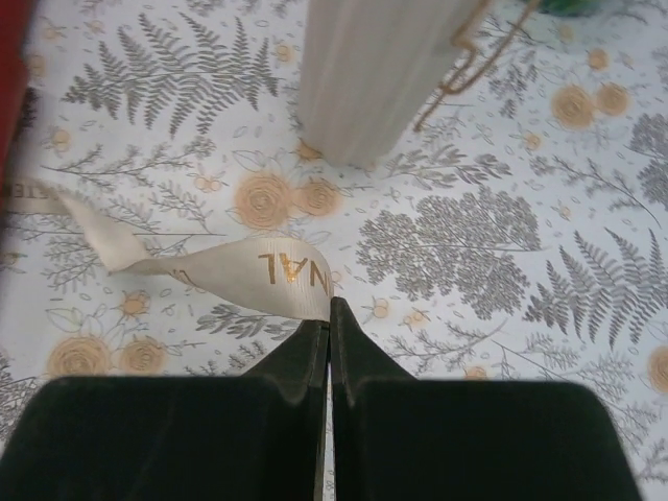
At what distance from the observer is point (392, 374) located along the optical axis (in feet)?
0.27

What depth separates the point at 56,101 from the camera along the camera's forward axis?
0.972 feet

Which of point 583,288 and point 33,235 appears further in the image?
point 583,288

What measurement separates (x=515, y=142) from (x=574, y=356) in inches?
7.23

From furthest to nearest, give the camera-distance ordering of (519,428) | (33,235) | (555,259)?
(555,259)
(33,235)
(519,428)

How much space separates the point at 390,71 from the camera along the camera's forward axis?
18.4 cm

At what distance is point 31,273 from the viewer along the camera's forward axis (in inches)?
11.12

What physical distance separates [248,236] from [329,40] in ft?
0.52

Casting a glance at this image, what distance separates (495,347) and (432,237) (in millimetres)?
100

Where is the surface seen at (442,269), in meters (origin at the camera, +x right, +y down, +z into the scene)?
(0.085, 0.012, 0.324)

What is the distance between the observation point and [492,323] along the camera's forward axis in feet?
1.07

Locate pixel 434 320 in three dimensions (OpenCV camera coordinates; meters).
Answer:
(0.078, 0.051, 0.319)

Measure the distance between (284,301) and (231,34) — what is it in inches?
10.43

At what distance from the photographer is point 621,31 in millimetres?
371

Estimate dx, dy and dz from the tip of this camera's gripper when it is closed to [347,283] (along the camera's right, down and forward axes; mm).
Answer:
(11, 2, 163)

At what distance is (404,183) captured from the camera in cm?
32.7

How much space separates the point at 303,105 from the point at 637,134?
0.30 meters

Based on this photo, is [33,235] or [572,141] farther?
[572,141]

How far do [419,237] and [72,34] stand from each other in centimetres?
30.3

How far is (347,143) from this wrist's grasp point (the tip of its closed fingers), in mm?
156

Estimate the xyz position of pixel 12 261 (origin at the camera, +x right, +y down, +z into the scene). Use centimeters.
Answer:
(-22.4, 0.4, 28.1)

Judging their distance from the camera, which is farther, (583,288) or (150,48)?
(583,288)

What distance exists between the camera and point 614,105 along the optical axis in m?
0.36

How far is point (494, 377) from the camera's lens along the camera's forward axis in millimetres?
321

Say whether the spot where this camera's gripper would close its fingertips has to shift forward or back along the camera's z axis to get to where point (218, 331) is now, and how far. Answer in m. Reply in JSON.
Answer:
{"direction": "forward", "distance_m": 0.147}

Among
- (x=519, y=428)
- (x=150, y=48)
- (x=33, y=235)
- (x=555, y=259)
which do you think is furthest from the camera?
(x=555, y=259)

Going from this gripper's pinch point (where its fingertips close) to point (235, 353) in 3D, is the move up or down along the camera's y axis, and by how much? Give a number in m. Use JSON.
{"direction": "down", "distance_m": 0.052}
